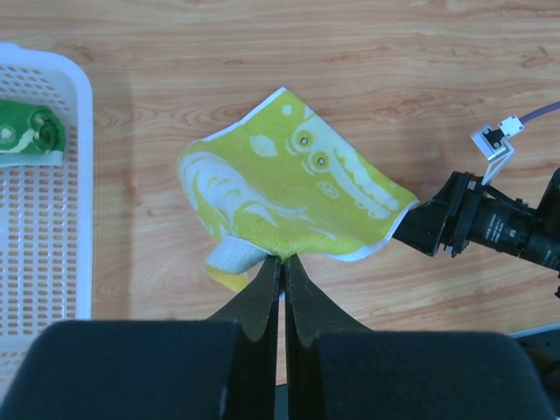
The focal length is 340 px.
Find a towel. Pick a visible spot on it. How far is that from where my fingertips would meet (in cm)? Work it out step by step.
Where the fingertips would meet: at (283, 259), depth ≈ 14.9 cm
Towel: at (31, 131), depth ≈ 34.6 cm
Ahead = object depth − fingertip depth = 34.6 − 14.9 = 19.7 cm
Right of the fingertips ≈ -26.0 cm
Down from the fingertips ≈ -10.3 cm
Total distance = √(ahead² + right² + down²) = √(19.7² + (-26.0)² + (-10.3)²) = 34.2 cm
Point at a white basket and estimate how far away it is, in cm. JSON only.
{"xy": [45, 200], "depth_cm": 40.5}
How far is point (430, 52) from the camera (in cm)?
50.1
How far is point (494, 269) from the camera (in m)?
0.531
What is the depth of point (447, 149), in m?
0.510
